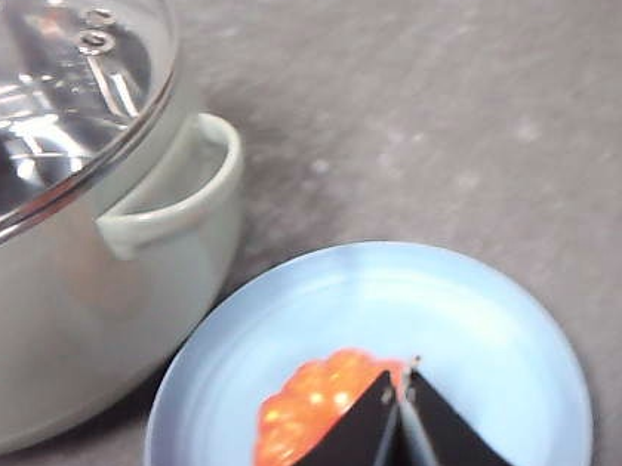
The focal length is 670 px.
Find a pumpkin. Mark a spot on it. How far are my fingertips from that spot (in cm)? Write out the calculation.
Where the fingertips would meet: pixel (399, 387), depth ≈ 13.4 cm
Pumpkin: pixel (307, 409), depth ≈ 27.2 cm
Ahead = object depth - fingertip depth = 27.2 - 13.4 = 13.8 cm
Right of the fingertips ≈ -3.8 cm
Down from the fingertips ≈ 3.6 cm
Total distance = sqrt(ahead^2 + right^2 + down^2) = sqrt(13.8^2 + (-3.8)^2 + 3.6^2) = 14.8 cm
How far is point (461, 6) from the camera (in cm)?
57.8
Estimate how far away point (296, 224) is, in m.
0.417
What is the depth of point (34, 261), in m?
0.245
